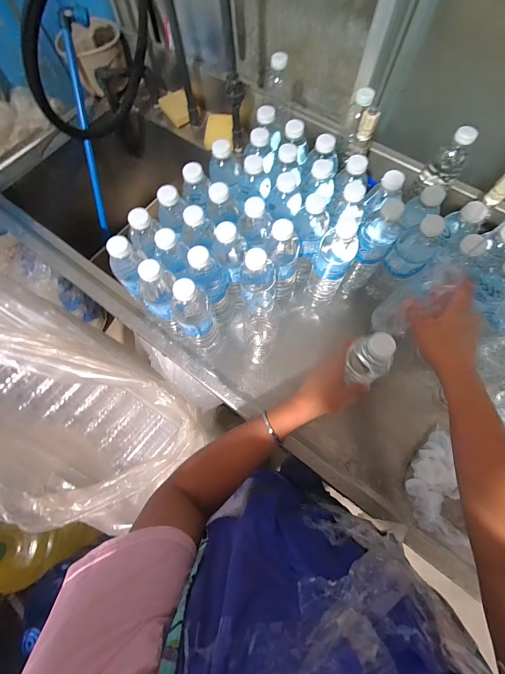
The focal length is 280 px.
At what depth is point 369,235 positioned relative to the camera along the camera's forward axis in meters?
0.475

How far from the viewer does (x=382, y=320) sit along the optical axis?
53.0 cm

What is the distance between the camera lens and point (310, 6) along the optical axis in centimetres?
58.9

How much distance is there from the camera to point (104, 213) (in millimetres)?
915

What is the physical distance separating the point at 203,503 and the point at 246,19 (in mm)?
1045

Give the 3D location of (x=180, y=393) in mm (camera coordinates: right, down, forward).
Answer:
(-149, 117, 577)

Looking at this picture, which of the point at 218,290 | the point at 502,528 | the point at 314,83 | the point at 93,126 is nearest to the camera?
the point at 502,528

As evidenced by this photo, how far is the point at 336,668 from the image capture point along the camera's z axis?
0.166 m

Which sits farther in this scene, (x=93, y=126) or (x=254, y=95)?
(x=93, y=126)

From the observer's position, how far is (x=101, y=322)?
4.448 feet

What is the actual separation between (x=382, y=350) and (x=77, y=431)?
0.785 m

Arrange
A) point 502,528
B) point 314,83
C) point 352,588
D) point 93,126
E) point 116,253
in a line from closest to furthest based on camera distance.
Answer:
point 352,588 < point 502,528 < point 116,253 < point 314,83 < point 93,126

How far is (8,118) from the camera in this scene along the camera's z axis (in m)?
0.789

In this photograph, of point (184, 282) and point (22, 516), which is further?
point (22, 516)

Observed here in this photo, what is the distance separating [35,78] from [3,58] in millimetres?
448

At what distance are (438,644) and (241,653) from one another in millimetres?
137

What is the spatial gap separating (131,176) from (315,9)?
2.196 feet

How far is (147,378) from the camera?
51.4 cm

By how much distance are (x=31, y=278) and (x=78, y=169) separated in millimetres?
426

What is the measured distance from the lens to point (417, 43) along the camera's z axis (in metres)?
0.515

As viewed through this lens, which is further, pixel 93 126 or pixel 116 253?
pixel 93 126

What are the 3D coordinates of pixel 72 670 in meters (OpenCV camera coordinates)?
(-0.103, 0.192, 0.161)

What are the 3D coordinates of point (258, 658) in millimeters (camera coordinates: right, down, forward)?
(4, 205, 178)
